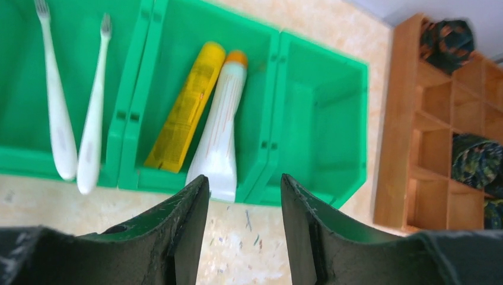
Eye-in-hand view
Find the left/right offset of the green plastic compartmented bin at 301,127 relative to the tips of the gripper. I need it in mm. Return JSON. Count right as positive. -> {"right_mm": 71}
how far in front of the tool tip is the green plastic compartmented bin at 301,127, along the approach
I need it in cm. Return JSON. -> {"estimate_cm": 15.9}
